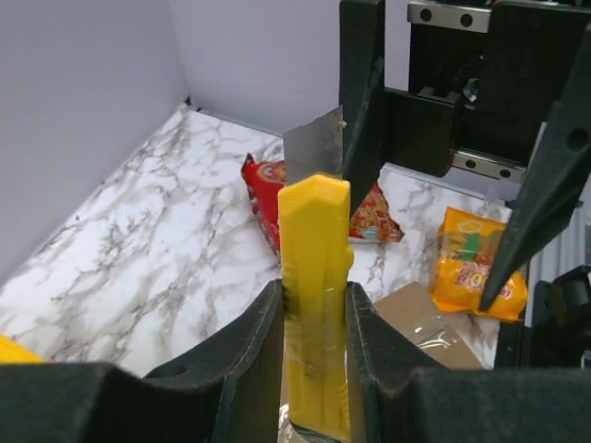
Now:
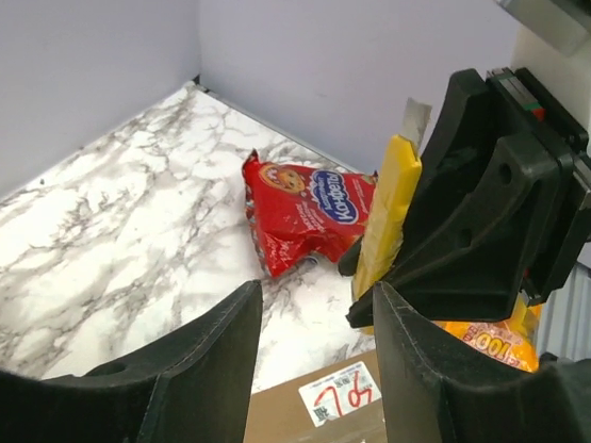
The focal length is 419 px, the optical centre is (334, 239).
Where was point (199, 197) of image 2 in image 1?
[210, 204]
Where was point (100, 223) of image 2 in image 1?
[132, 242]
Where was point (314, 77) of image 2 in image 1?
[290, 77]
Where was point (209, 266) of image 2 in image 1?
[229, 261]
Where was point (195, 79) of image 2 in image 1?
[186, 101]
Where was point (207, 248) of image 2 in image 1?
[225, 246]
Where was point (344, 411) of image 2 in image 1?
hidden
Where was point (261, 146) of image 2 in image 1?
[255, 149]
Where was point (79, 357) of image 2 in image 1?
[138, 353]
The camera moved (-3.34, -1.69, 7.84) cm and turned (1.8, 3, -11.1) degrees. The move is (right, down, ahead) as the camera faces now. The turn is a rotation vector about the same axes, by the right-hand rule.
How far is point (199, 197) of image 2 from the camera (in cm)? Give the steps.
Same point in image 1: (210, 204)
Lens distortion: small
Without the rotation = (210, 204) rotated by (-1.8, -3, 11.1) degrees = (194, 191)
Disparity in y = 191 - 197 = -6 px, too small to triangulate
Estimated depth ~ 63.7 cm
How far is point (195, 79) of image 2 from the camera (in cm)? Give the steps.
Same point in image 1: (186, 101)
Lens distortion: small
Without the rotation = (186, 101) rotated by (-1.8, -3, 11.1) degrees = (191, 85)
Disparity in y = 85 - 79 = 6 px, too small to triangulate
Estimated depth ~ 82.7 cm
